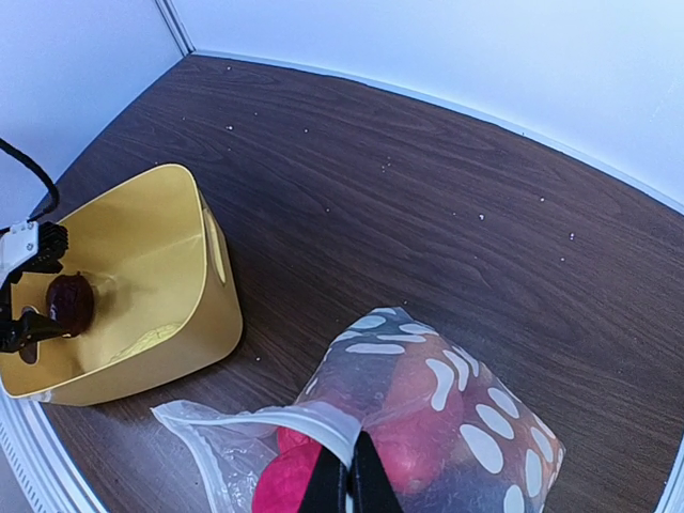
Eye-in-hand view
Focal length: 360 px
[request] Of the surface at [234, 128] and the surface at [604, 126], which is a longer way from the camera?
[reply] the surface at [234, 128]
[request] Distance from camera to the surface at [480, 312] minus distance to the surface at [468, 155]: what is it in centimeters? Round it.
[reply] -10 cm
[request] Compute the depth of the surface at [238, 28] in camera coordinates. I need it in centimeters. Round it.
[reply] 63 cm
